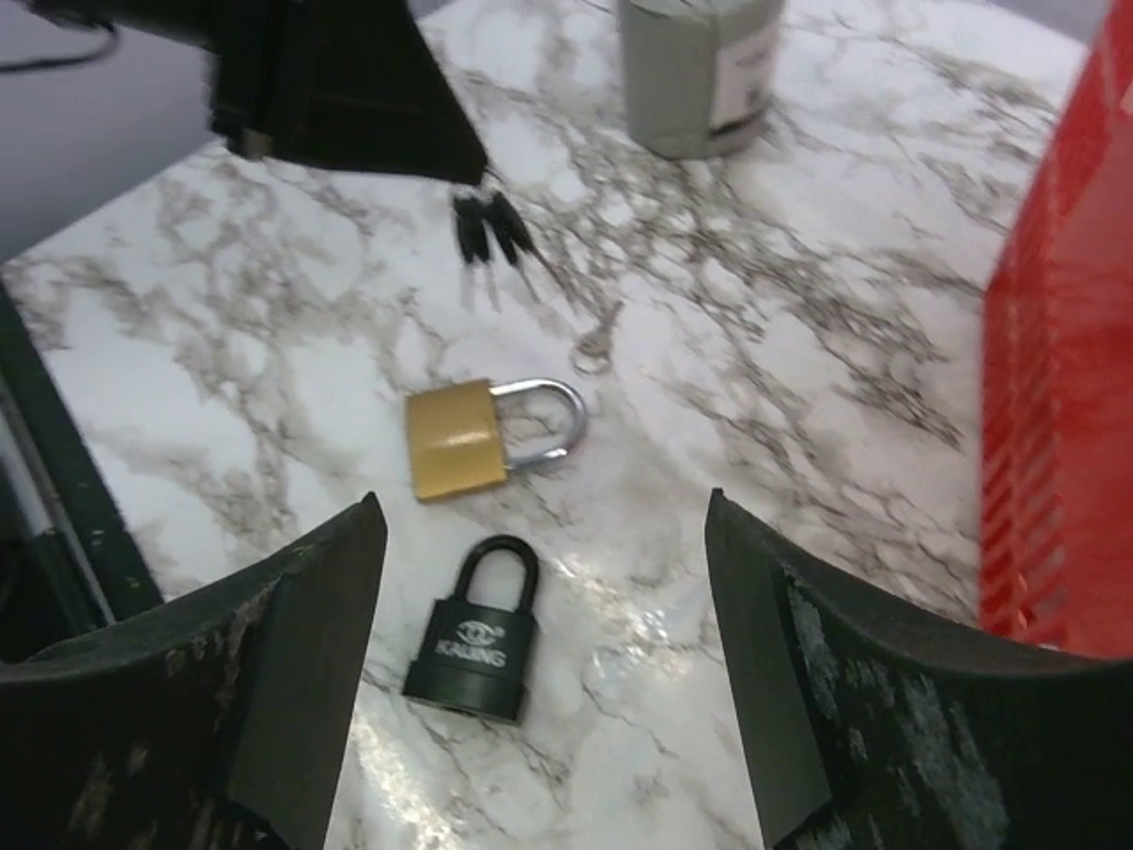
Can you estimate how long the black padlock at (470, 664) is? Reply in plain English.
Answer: I'd guess 0.088 metres.
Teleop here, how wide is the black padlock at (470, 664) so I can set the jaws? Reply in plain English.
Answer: 0.051 metres
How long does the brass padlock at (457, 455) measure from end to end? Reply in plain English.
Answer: Around 0.100 metres long.
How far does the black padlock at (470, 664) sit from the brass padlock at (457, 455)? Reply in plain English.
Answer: Looks like 0.112 metres.
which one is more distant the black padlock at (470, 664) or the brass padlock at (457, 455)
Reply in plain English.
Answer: Probably the brass padlock.
